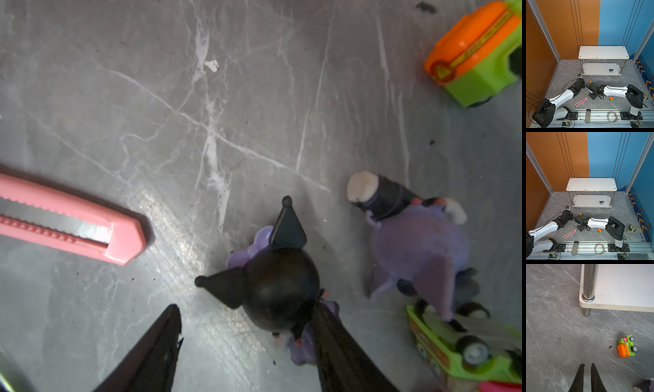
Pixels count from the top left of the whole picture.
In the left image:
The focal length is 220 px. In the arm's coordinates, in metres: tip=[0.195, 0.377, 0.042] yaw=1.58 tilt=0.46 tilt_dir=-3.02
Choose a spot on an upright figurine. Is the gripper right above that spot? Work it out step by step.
Upright figurine: pixel (281, 291)
Going straight down, the gripper lands at: (243, 308)
Offset right in the image ≈ 0.017 m
Offset up in the image ≈ 0.010 m
Image right, in the arm's axes = (cos(yaw), sin(yaw)) = (cos(1.58), sin(1.58)) = (-0.009, 1.000)
Image up, in the arm's axes = (-sin(yaw), cos(yaw)) = (-1.000, -0.009)
Move = offset right · image right + offset up · image up = 0.017 · (-0.009, 1.000) + 0.010 · (-1.000, -0.009) = (-0.010, 0.017) m
New position = tip + move = (0.195, 0.377) + (-0.010, 0.017) = (0.185, 0.394) m
Distance to move = √((-0.010)² + 0.017²) = 0.01972 m
Lined up (within 0.02 m)? 0.01972 < 0.02, so yes
